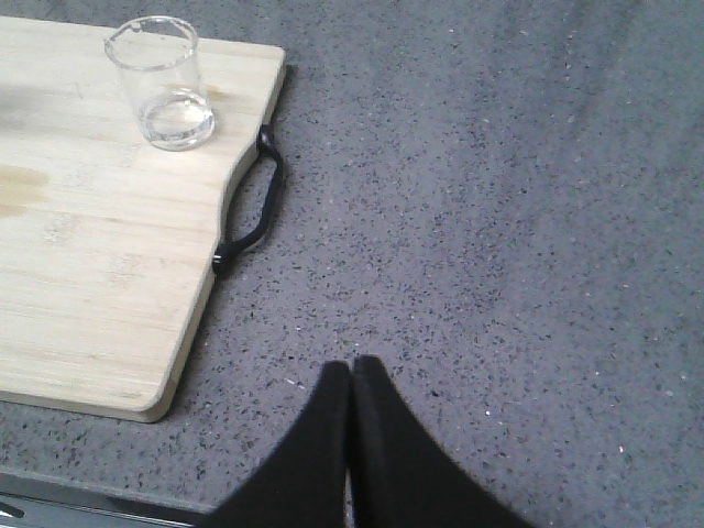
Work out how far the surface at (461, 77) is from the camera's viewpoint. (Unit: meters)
Looks like 0.411 meters.
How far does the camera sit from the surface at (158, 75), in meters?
About 0.291 meters from the camera.
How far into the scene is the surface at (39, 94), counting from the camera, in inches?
The depth is 14.0 inches.
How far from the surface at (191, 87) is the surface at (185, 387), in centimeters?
Around 16.7 centimeters.
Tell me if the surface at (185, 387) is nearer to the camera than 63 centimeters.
Yes
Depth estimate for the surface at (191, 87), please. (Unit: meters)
The depth is 0.309 meters.
